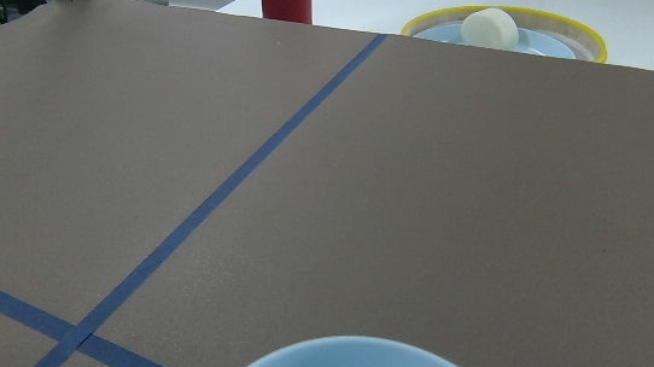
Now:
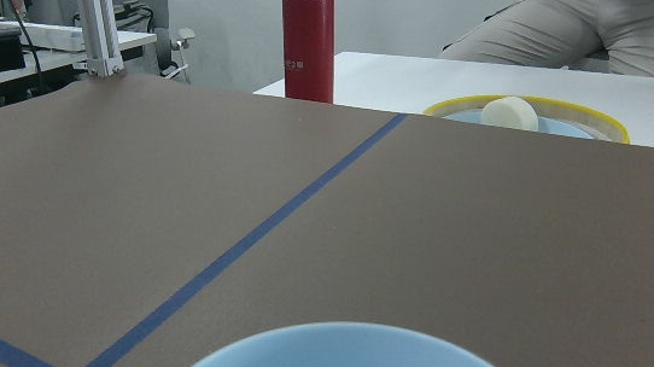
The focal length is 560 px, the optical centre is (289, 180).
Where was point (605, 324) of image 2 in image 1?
[569, 255]
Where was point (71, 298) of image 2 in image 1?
[66, 247]
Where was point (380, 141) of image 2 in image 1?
[360, 67]
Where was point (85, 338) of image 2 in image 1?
[83, 287]
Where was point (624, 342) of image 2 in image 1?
[585, 272]
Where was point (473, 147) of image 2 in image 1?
[452, 72]
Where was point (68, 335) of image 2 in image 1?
[67, 284]
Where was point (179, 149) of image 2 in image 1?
[157, 81]
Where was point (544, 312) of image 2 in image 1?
[514, 244]
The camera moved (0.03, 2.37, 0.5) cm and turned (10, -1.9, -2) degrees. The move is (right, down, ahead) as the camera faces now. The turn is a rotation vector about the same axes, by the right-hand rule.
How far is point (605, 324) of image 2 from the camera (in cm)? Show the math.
Match in image 1: (569, 255)
Lens distortion: small
Without the rotation = (569, 255) rotated by (-10, 1.9, 2) degrees = (600, 371)
Shift in y = 371 - 324 = 47 px
Pixels from centre = 371 - 180 = 191 px
Depth = (focal length * move down - pixels from centre * move ahead) / shift = (560 * 2.37 - 191 * 0.5) / 47 = (1327.2 - 95.5) / 47 = 1231.7 / 47 = 26.2 cm
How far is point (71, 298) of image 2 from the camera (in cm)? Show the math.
Match in image 1: (66, 247)
Lens distortion: small
Without the rotation = (66, 247) rotated by (-10, 1.9, 2) degrees = (76, 340)
Shift in y = 340 - 298 = 42 px
Pixels from centre = 340 - 180 = 160 px
Depth = (focal length * move down - pixels from centre * move ahead) / shift = (560 * 2.37 - 160 * 0.5) / 42 = (1327.2 - 80) / 42 = 1247.2 / 42 = 29.7 cm
